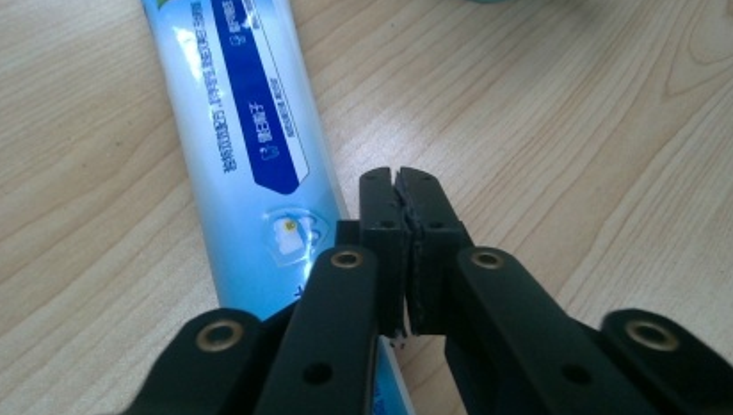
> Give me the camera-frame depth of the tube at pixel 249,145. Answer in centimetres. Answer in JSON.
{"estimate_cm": 10.9}
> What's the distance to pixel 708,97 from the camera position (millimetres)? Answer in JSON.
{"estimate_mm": 166}
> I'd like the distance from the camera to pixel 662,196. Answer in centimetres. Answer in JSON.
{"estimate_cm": 14.6}
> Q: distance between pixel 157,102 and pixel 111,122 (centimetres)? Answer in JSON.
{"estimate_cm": 1.7}
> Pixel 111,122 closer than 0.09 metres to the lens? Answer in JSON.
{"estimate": false}
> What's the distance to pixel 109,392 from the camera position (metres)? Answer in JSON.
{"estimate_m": 0.108}
